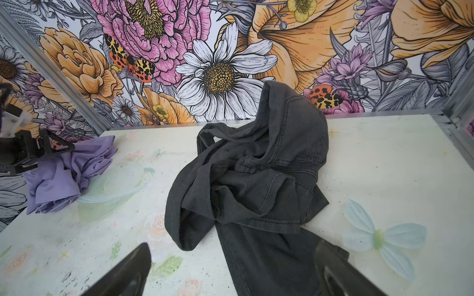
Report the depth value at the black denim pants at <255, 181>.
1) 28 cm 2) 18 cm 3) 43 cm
1) 28 cm
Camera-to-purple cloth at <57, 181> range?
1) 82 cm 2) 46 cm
2) 46 cm
